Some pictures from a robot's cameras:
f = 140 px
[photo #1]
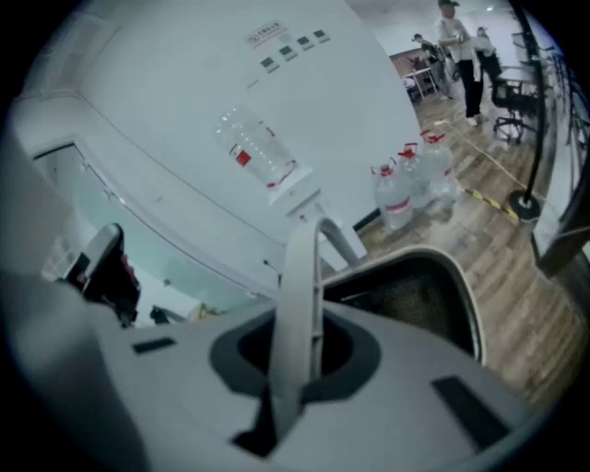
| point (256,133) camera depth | 57 cm. |
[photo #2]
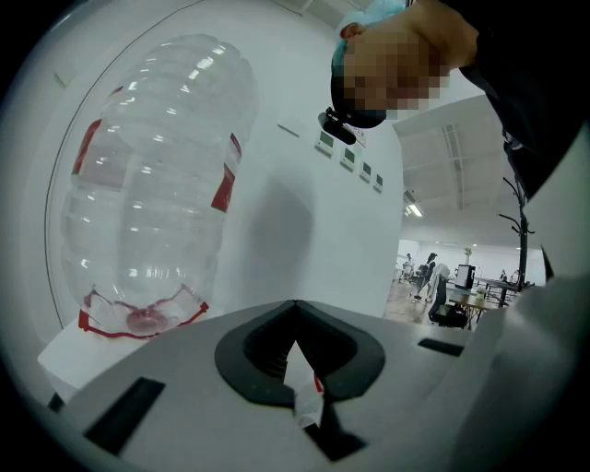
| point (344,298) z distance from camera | 56 cm. |
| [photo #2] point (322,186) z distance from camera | 48 cm. |
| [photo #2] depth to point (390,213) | 75 cm. |
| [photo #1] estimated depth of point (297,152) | 81 cm. |
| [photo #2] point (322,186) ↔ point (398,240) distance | 75 cm. |
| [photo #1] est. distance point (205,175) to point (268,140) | 51 cm. |
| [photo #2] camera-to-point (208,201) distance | 16 cm. |
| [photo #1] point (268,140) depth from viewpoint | 62 cm. |
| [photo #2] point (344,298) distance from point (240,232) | 51 cm. |
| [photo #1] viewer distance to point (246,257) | 122 cm. |
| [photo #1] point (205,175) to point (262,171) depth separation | 12 cm. |
